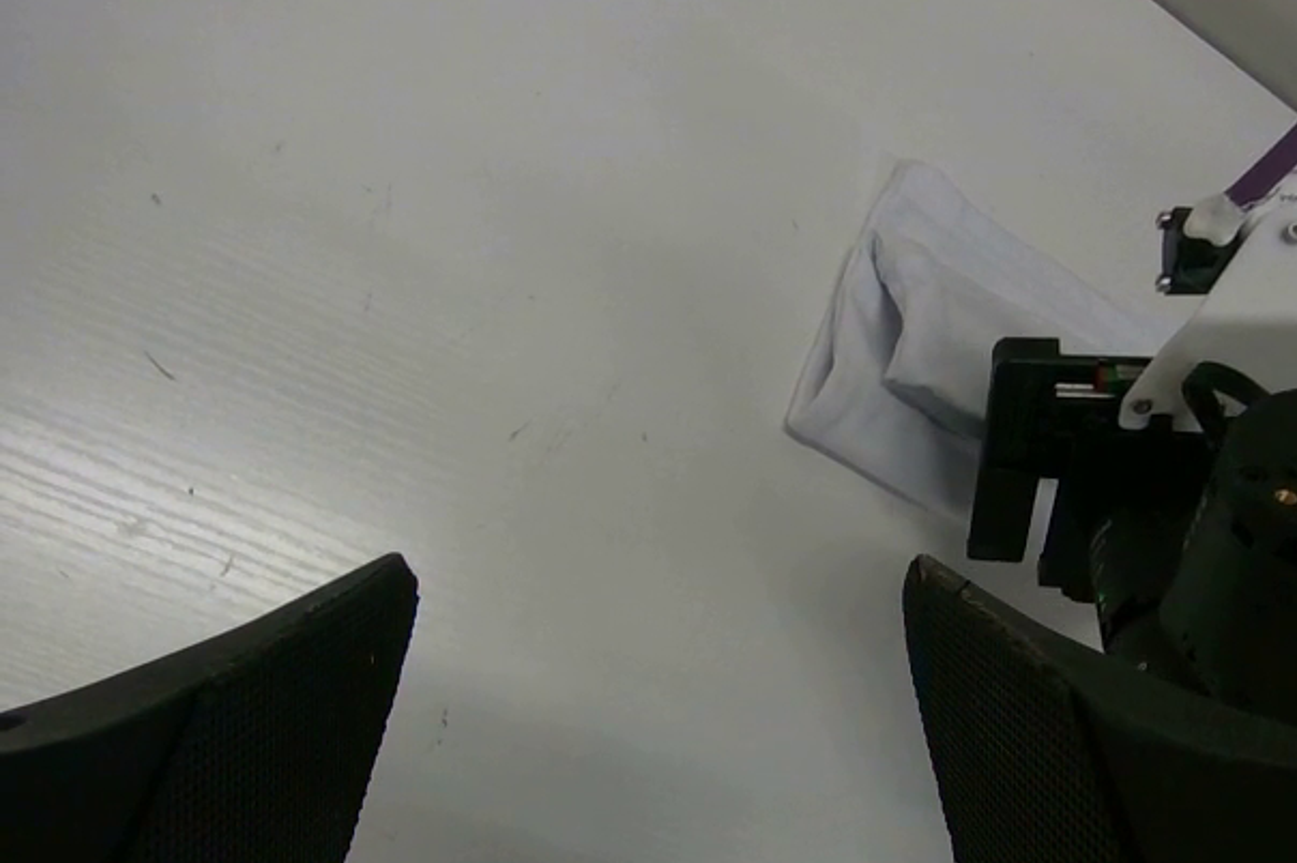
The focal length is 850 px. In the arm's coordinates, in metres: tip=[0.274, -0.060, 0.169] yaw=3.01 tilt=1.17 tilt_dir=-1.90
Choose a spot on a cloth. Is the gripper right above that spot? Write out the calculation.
Cloth: at (937, 284)
Spot straight below the gripper: (477, 621)
Offset right in the image ~ 0.204 m
Offset up in the image ~ 0.165 m
Image right, in the arm's axes = (cos(yaw), sin(yaw)) = (cos(3.01), sin(3.01)) = (-0.991, 0.131)
Image up, in the arm's axes = (-sin(yaw), cos(yaw)) = (-0.131, -0.991)
Move = offset right * image right + offset up * image up = 0.204 * (-0.991, 0.131) + 0.165 * (-0.131, -0.991) = (-0.224, -0.137) m
Goal = tip + move = (0.274, -0.060) + (-0.224, -0.137) = (0.050, -0.197) m
Distance to move = sqrt((-0.224)**2 + (-0.137)**2) = 0.263 m
Lined up (within 0.02 m)? 0.263 >= 0.02, so no
